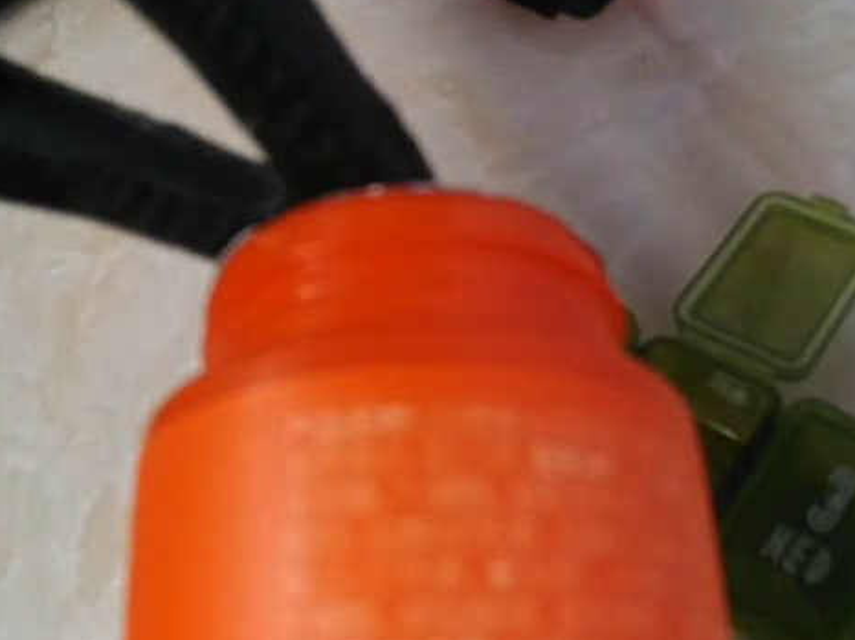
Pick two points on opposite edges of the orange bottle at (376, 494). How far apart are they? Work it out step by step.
True span ≈ 4.5 cm
Endpoints: (140, 494), (707, 494)
Span in the image = 707 - 140 = 567 px
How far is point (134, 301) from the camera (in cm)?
24.5
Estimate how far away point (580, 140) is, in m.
0.227
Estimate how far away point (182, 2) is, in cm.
7.3
